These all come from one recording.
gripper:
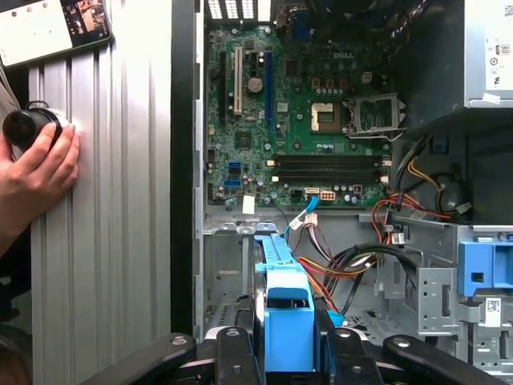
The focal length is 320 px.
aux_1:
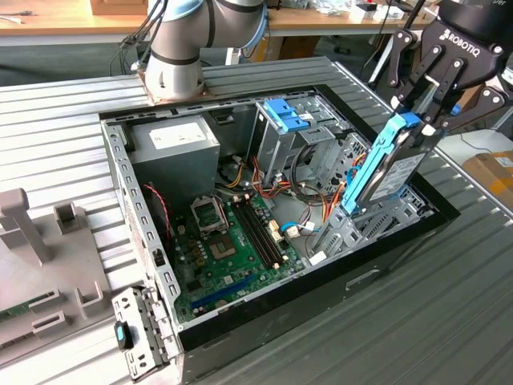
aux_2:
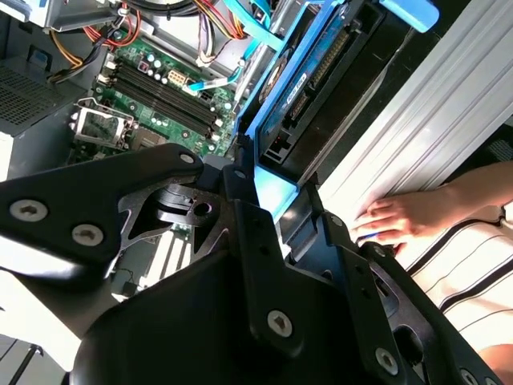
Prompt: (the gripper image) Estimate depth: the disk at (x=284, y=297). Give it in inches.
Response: 5.6 in.

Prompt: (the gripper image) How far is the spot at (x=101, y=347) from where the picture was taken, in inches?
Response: 17.4 in.

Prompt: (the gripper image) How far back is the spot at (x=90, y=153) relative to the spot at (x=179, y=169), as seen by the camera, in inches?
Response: 6.9 in.

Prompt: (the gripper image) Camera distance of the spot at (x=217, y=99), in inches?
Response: 16.7 in.

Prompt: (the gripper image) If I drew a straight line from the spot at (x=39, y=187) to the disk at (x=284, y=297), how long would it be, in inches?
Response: 15.4 in.

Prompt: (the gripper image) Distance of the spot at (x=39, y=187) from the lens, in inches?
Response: 15.8 in.

